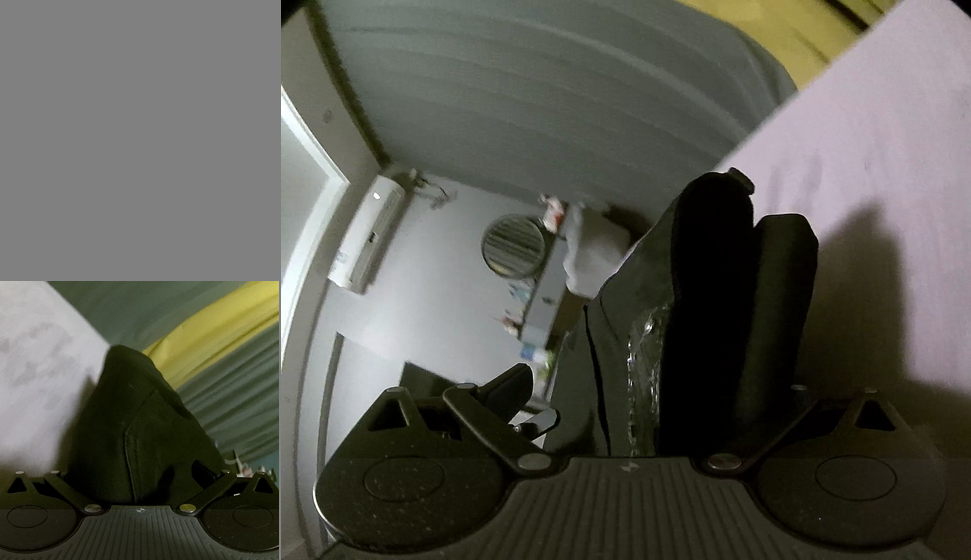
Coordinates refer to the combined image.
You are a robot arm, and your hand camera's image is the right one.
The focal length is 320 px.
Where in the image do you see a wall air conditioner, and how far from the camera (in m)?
[368, 232], 1.673 m

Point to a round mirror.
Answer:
(514, 244)

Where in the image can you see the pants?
(695,310)

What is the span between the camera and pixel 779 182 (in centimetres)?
26.3

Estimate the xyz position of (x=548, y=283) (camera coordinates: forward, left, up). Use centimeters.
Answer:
(180.9, 48.4, 5.4)

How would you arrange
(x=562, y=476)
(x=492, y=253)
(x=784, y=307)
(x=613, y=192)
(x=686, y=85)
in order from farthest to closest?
(x=492, y=253) → (x=613, y=192) → (x=686, y=85) → (x=784, y=307) → (x=562, y=476)

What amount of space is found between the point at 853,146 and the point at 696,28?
736 mm

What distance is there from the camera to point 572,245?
1.601 m

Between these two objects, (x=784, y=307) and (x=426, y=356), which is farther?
(x=426, y=356)

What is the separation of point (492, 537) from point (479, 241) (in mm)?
2283

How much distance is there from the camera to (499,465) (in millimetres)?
54

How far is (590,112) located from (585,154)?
309 mm

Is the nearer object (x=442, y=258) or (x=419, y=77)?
(x=419, y=77)

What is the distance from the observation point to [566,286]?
1823 mm

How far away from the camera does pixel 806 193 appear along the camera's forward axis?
0.719 feet

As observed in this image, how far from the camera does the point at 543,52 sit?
81.8 centimetres

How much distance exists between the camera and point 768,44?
1.825ft

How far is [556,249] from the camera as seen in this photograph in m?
1.856

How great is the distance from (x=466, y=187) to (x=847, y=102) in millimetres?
2415

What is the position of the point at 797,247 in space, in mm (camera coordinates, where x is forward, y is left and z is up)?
(93, -53, 15)
